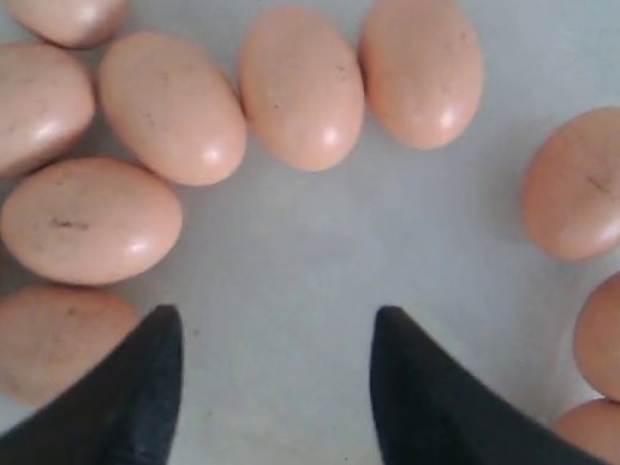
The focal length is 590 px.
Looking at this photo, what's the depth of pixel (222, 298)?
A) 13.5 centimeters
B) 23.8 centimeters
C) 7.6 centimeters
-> B
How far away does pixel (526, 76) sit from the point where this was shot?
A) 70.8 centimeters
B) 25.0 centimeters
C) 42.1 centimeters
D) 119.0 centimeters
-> B
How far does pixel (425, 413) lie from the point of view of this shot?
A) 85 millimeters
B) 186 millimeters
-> A
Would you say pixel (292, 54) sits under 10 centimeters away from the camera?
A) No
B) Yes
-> A
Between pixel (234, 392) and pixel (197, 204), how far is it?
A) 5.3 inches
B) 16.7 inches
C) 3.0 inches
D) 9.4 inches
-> C
